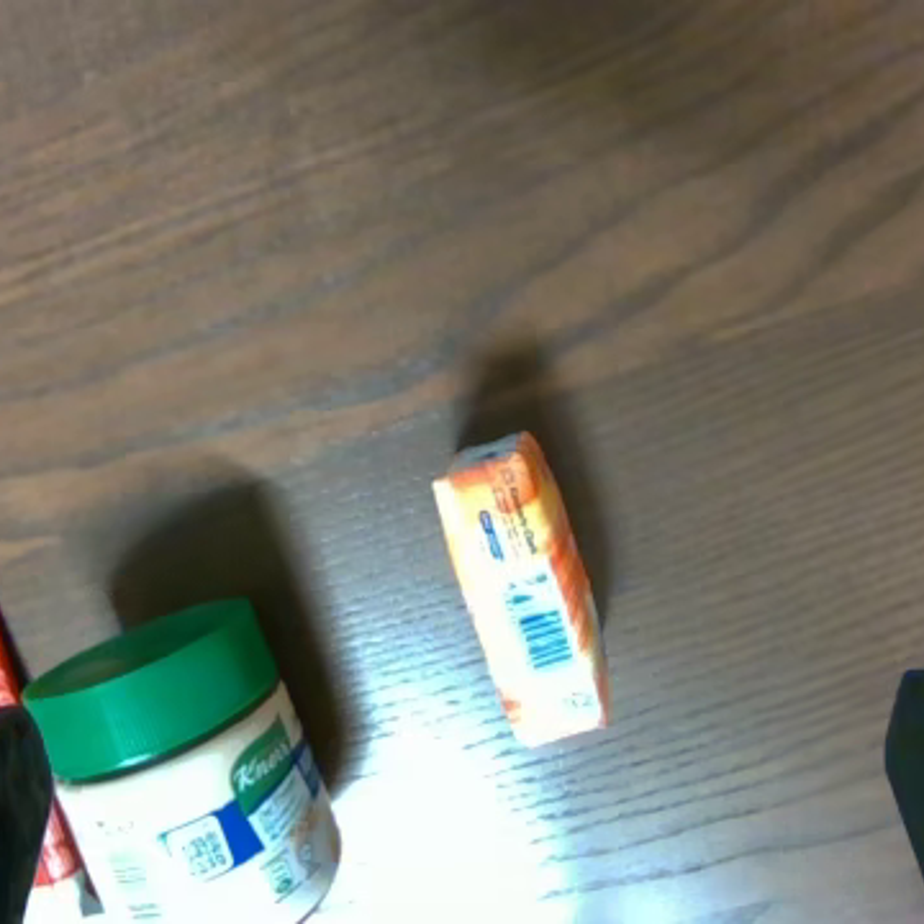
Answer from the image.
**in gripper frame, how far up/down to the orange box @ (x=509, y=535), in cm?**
Down by 3 centimetres.

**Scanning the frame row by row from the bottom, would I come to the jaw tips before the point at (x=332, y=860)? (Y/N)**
N.

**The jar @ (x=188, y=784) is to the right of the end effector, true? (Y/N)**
N.

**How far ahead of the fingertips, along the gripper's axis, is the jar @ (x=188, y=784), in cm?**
8 centimetres.

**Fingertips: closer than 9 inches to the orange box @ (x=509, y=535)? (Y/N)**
Y.

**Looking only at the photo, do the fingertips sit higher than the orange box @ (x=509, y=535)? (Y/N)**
N.

